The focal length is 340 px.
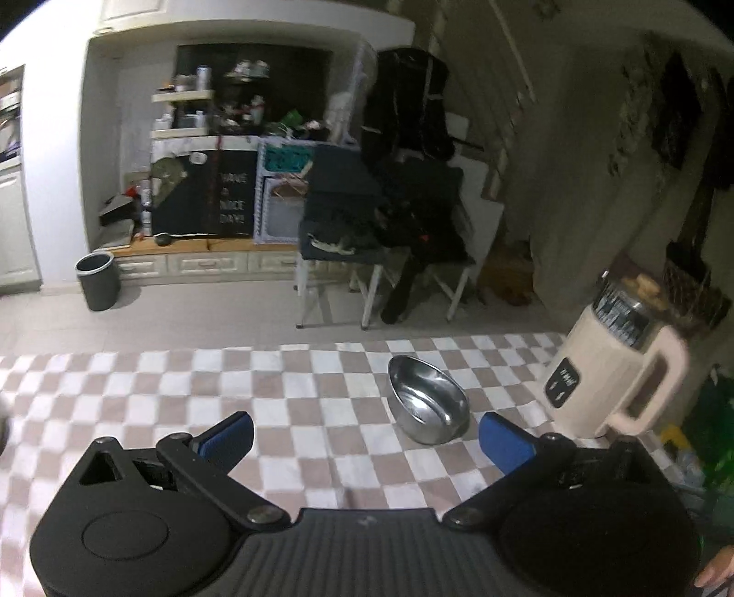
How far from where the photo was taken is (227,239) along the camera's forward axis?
1806mm

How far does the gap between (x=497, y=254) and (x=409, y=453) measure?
8.389 ft

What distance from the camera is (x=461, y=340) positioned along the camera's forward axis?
55.3 cm

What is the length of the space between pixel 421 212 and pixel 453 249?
268 mm

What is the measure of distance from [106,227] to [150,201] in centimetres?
39.4

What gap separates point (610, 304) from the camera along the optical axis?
352mm

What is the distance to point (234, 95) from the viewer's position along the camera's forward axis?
4.545 ft

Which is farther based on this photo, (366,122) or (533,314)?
(533,314)

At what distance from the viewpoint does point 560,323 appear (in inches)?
96.67

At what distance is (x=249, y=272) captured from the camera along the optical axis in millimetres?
1906

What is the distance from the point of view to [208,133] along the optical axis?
1418mm

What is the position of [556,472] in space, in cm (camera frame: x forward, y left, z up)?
(7.1, -4.7, -3.4)

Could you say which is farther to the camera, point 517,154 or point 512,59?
point 517,154

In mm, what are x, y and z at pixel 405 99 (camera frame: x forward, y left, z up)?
(1471, -202, 1230)

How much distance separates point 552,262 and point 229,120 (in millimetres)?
2562

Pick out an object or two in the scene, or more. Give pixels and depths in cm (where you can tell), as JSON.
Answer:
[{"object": "handle", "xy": [674, 370]}, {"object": "checkered tablecloth", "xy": [285, 394], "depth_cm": 39.2}, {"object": "steel bowl", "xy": [426, 402], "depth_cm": 39.7}, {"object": "grey bin", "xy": [97, 281], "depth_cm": 138.5}]

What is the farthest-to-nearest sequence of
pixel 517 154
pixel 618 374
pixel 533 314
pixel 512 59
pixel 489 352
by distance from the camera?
pixel 533 314, pixel 517 154, pixel 512 59, pixel 489 352, pixel 618 374

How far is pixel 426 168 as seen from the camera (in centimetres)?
174.2
